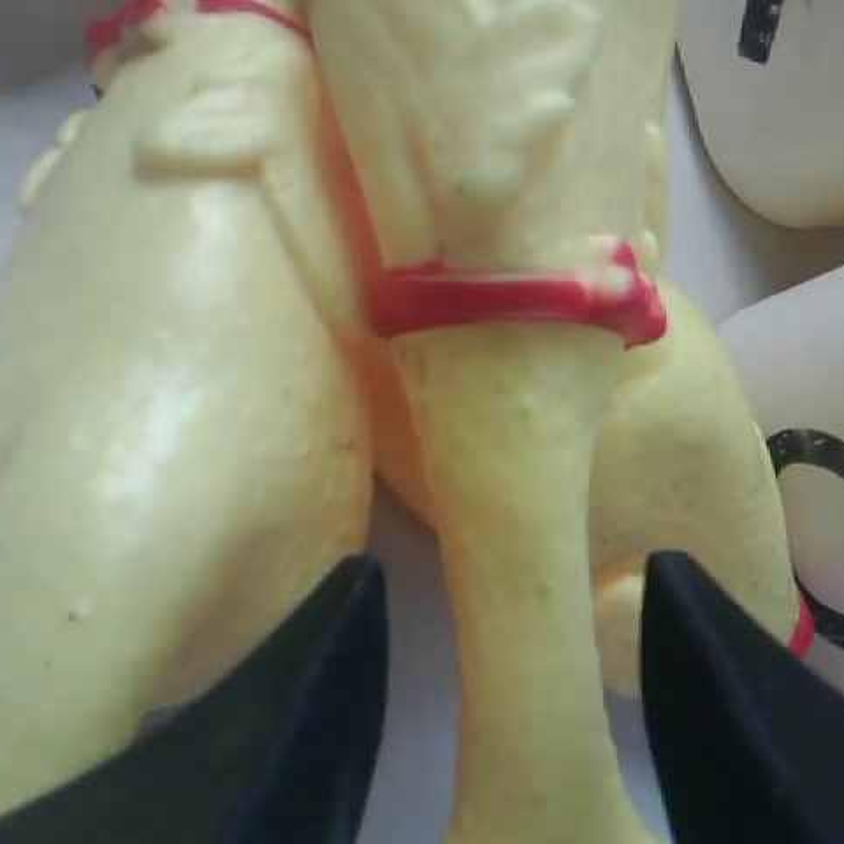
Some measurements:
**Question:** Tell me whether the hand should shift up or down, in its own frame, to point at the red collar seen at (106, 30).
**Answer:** Move the gripper up.

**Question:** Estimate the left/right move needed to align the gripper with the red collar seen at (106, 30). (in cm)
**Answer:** That's 8.0 cm left.

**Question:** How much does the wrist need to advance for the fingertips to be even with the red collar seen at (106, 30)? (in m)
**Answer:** It's 0.083 m.

